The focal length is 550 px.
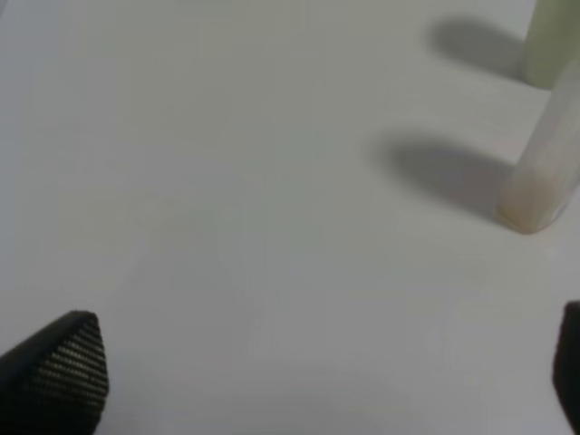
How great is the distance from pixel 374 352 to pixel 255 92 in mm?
252

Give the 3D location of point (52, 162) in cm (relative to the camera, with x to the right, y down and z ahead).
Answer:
(-17.8, -3.9, 41.9)

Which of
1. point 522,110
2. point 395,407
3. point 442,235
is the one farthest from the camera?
point 522,110

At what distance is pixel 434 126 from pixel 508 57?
12.3 centimetres

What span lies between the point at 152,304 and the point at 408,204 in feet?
0.606

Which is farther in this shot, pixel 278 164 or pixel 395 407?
pixel 278 164

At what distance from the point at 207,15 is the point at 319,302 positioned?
34.6cm

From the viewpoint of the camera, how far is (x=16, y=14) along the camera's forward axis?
0.555m

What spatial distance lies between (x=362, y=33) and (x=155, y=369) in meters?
0.370

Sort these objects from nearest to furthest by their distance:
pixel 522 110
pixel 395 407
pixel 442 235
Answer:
pixel 395 407 < pixel 442 235 < pixel 522 110

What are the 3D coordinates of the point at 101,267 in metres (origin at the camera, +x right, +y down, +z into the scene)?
(-0.120, 0.034, 0.355)

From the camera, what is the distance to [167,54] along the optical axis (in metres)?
0.509

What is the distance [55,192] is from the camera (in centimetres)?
39.8

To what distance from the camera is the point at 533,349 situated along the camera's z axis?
1.034ft

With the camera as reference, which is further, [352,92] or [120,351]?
[352,92]

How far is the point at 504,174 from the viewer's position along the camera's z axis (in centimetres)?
40.5

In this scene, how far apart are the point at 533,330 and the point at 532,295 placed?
24 mm

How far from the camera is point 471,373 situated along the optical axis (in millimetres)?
306

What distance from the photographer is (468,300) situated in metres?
0.336

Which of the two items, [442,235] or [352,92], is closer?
[442,235]

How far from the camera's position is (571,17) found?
1.367 ft

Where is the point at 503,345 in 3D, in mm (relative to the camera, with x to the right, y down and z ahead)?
(122, 75, 317)

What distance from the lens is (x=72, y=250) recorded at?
364mm
